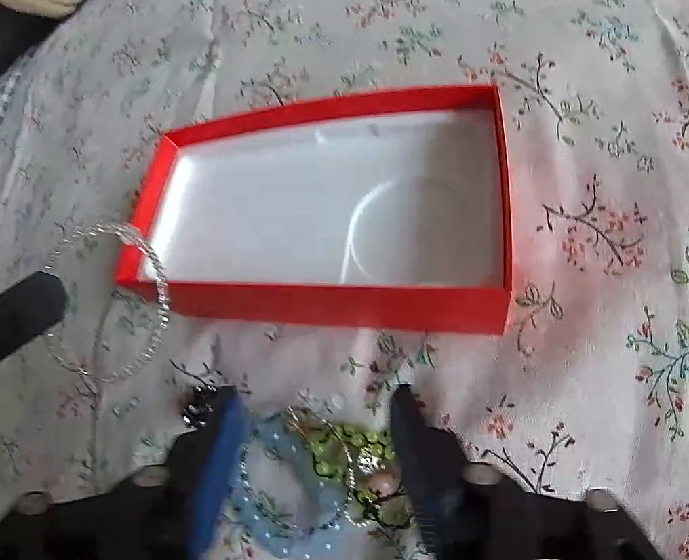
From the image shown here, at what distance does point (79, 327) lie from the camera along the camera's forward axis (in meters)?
0.25

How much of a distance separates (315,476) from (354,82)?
22.4 cm

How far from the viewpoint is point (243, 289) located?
0.16 m

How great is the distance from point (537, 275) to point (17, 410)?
0.38 metres

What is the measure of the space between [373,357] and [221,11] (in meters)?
0.32

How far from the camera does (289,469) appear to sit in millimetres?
184

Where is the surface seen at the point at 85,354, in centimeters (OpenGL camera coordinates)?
(-17.8, -5.1, -24.4)

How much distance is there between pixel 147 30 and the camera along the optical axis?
0.33 m

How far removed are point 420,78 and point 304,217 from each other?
0.12 metres

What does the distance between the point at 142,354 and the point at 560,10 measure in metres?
0.35

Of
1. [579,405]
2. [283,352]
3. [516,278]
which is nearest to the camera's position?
[579,405]

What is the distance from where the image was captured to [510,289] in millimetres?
124

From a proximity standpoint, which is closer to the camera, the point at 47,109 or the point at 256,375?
the point at 256,375

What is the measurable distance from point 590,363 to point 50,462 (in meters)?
0.34

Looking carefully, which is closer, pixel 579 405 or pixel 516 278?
pixel 579 405

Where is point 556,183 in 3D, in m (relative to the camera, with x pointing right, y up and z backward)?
(0.106, 0.048, -0.186)

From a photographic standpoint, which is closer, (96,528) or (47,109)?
(96,528)

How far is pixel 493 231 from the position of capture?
0.491 ft

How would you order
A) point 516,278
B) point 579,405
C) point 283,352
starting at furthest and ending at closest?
point 283,352 > point 516,278 > point 579,405

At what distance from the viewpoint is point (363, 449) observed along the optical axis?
0.17m

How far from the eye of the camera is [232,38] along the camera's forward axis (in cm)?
29.0

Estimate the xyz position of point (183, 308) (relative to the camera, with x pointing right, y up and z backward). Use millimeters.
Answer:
(-86, -15, -211)

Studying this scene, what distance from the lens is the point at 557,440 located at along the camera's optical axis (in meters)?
0.15
